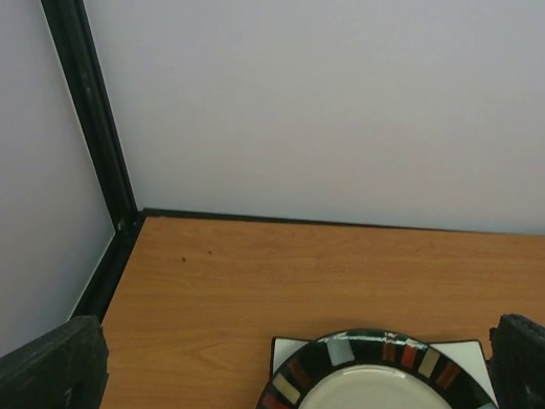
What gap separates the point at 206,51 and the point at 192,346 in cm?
31.9

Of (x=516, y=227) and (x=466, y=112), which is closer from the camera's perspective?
(x=466, y=112)

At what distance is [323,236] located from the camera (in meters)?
0.560

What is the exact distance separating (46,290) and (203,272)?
17.2cm

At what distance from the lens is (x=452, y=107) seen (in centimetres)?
46.6

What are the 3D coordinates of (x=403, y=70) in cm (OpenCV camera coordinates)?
(14.5, -14.9, 44.3)

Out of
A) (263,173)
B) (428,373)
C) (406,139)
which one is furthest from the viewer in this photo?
(263,173)

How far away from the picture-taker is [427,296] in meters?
0.487

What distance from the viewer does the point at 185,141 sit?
536mm

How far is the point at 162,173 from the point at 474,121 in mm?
409

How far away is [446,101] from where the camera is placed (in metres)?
0.462

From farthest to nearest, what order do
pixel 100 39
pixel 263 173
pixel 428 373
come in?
pixel 263 173 → pixel 100 39 → pixel 428 373

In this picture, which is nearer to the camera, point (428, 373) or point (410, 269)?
point (428, 373)

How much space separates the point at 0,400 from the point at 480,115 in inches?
20.25

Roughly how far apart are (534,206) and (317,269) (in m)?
0.319

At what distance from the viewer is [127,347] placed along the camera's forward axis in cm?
43.6

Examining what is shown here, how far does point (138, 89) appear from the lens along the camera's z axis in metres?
0.491

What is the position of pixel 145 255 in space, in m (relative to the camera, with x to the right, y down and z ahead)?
(-0.161, 0.065, 0.531)

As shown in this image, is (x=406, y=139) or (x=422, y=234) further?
(x=422, y=234)

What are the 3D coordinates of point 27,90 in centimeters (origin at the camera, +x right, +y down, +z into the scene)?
(-23.9, -11.1, 40.3)

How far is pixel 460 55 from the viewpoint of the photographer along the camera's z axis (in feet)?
1.398

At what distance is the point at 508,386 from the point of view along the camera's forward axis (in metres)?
0.085

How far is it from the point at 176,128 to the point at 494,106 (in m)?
0.385
